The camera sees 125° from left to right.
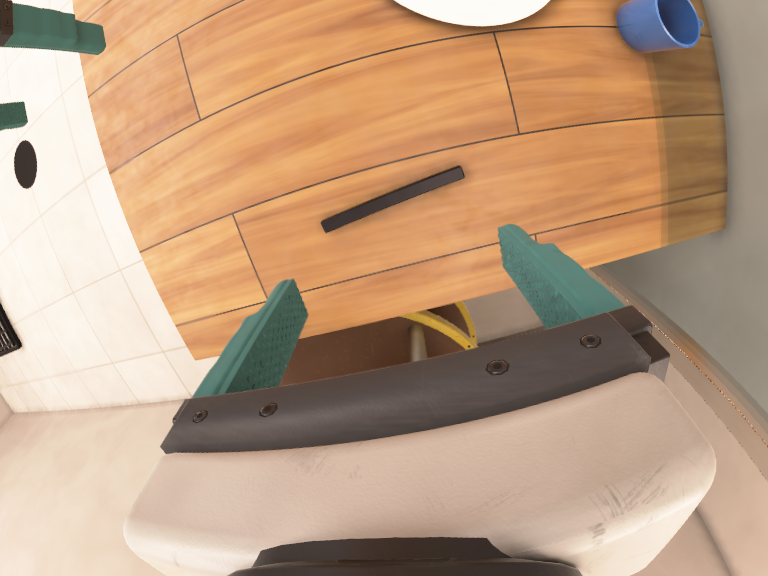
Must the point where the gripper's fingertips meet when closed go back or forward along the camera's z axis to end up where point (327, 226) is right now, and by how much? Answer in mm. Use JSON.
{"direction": "forward", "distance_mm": 229}

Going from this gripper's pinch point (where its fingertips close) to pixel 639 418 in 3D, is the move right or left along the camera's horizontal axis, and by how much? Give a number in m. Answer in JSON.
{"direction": "right", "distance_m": 0.032}

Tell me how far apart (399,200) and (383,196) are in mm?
19

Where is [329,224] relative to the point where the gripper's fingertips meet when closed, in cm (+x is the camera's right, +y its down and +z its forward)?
(-7.3, -6.8, 22.8)

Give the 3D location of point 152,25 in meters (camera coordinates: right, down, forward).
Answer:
(-0.306, -0.347, 0.302)

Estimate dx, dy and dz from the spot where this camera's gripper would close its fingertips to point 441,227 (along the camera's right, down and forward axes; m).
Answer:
(0.063, -0.066, 0.240)

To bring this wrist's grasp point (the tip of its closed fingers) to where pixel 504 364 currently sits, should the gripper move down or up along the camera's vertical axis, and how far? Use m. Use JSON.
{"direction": "down", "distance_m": 0.023}

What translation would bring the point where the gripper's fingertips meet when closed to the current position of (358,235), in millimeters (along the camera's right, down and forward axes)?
(-39, -57, 245)

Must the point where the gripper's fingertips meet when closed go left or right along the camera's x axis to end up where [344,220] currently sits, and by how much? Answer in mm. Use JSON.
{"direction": "left", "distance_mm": 55}

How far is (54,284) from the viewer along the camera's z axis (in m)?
1.330

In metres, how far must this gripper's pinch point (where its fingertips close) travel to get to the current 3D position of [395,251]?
0.257

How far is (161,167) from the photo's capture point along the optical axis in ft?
1.274

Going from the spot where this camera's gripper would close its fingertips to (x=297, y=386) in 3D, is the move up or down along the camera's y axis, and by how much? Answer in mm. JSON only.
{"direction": "down", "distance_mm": 31}

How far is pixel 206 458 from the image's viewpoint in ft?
0.201

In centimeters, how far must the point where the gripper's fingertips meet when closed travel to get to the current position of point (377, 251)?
25.7

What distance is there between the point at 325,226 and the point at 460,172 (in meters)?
0.172

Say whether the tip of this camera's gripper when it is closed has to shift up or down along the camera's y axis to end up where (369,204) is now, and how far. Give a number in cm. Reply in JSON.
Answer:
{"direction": "up", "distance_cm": 8.9}

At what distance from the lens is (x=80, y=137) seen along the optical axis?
1029mm

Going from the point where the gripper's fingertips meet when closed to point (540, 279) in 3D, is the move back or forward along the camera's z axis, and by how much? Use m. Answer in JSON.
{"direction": "back", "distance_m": 0.065}
